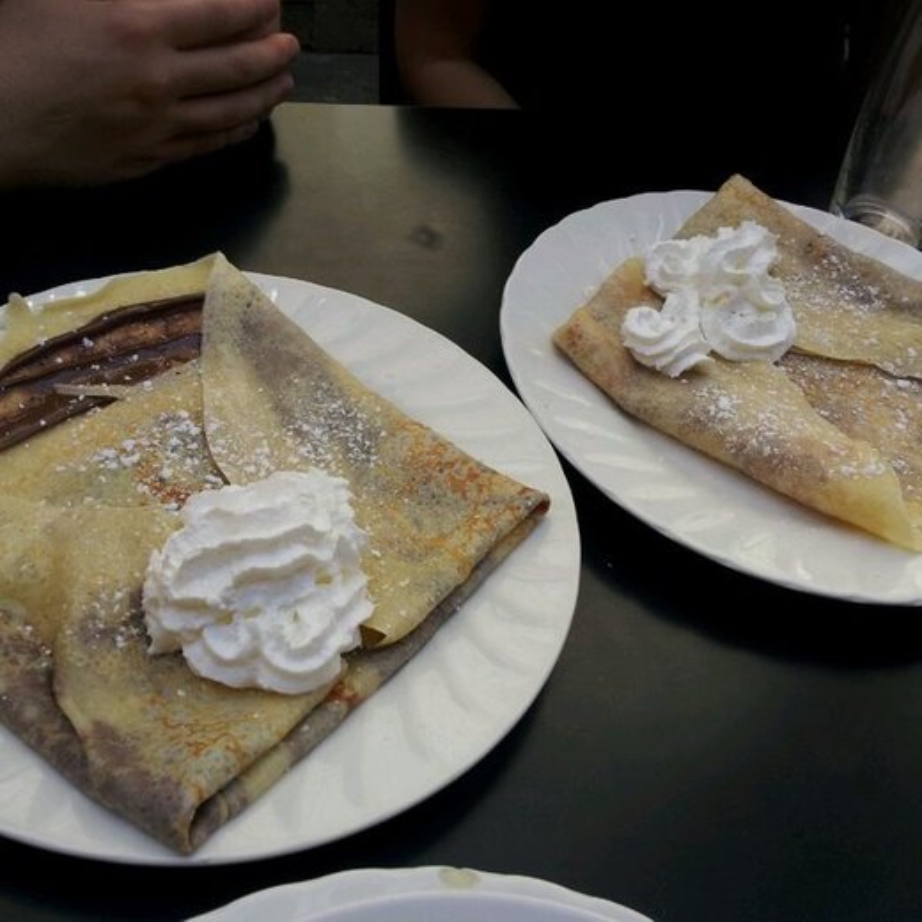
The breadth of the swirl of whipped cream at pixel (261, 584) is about 3.1in.
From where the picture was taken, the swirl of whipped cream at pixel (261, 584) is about 22.3in away.
